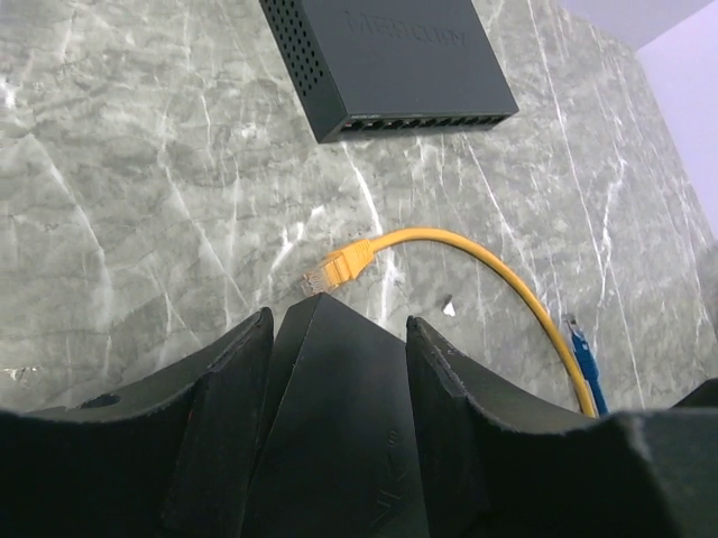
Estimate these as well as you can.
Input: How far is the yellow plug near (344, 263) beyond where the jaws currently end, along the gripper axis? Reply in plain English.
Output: Looks like 3.8 centimetres.
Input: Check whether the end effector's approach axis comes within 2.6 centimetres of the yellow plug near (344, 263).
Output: yes
